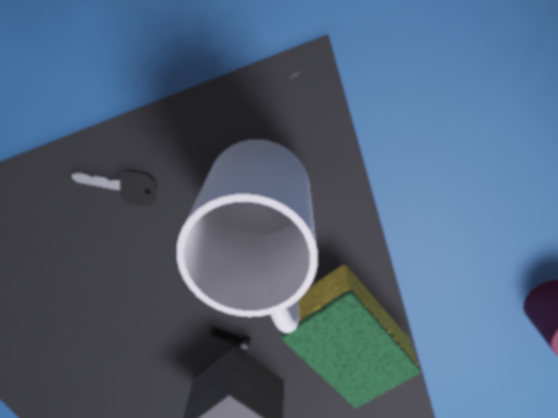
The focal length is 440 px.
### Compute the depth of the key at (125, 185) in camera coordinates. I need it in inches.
about 11.6 inches

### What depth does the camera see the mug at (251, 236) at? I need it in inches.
about 11.8 inches

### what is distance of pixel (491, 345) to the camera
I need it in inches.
about 13.5 inches

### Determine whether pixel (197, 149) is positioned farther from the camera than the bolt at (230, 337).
nope

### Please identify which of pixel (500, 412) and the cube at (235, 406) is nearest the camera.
the cube at (235, 406)

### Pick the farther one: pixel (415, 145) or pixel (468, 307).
pixel (468, 307)

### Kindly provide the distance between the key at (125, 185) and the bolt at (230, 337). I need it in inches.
about 5.2 inches

